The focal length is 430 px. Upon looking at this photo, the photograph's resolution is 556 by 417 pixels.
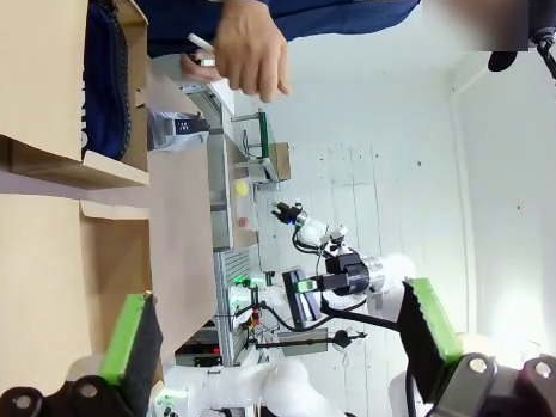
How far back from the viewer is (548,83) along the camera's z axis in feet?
6.816

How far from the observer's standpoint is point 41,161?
376 mm

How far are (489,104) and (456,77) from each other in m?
0.657

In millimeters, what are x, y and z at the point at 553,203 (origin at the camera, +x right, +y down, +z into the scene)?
(1582, -8, 2150)

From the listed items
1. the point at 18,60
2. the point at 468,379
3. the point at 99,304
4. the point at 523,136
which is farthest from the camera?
the point at 523,136

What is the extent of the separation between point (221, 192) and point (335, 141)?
1783 mm

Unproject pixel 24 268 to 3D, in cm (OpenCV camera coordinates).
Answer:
(-18.4, 4.6, 27.8)

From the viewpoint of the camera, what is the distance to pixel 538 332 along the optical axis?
2.278 m

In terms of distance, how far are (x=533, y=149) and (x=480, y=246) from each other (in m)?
1.088

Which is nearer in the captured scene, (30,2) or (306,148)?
(30,2)

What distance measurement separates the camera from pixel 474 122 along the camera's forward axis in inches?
124.83

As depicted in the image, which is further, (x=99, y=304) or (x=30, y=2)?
(x=99, y=304)

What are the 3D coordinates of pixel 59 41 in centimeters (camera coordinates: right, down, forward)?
(-18.8, -14.3, 32.1)

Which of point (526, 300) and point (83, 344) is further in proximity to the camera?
point (526, 300)

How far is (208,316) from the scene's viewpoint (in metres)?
1.120

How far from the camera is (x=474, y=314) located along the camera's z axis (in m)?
3.280

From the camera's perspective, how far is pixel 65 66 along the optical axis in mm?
335

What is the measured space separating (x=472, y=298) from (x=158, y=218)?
3.209m

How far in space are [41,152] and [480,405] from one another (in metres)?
0.415

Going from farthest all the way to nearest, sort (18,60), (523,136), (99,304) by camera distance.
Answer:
1. (523,136)
2. (99,304)
3. (18,60)

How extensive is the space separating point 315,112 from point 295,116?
16.7 cm

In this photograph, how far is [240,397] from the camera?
1028mm

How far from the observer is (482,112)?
2989 millimetres
